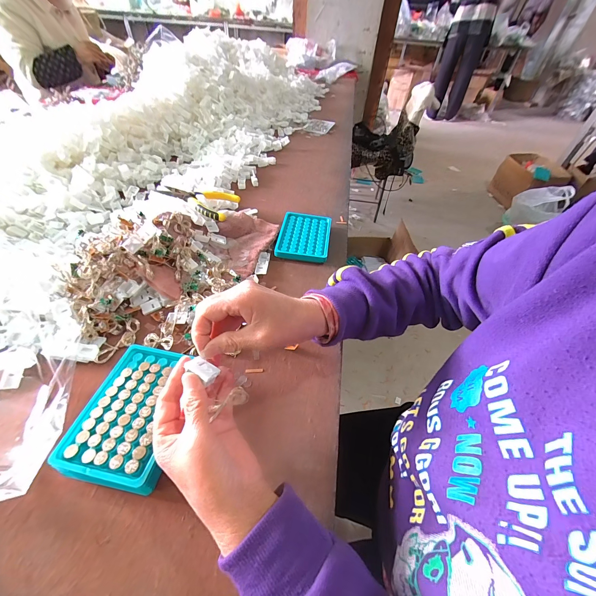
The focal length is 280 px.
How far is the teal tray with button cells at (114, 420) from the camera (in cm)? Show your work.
Opposite edges: (133, 345), (99, 485)
Physical size ≈ 15.7 cm
Apparent size = √((133 − 99)² + (485 − 345)²) = 144 px
Distance = focal length × physical size ÷ apparent size = 280 × 15.7 ÷ 144 = 30.5 cm
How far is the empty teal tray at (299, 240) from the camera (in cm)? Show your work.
Opposite edges: (277, 235), (329, 242)
Physical size ≈ 10.1 cm
Apparent size = √((329 − 277)² + (242 − 235)²) = 52 px
Distance = focal length × physical size ÷ apparent size = 280 × 10.1 ÷ 52 = 54.4 cm
